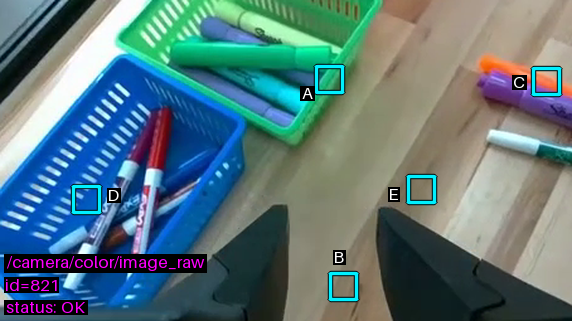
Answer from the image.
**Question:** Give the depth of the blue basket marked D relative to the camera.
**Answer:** 29.6 centimeters.

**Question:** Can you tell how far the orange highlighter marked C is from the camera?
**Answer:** 26.2 centimeters.

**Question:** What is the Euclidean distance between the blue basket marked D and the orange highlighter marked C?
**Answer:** 32.7 centimeters.

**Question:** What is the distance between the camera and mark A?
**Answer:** 24.4 centimeters.

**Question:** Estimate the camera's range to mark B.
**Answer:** 24.8 centimeters.

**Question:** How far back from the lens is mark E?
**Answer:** 26.1 centimeters.

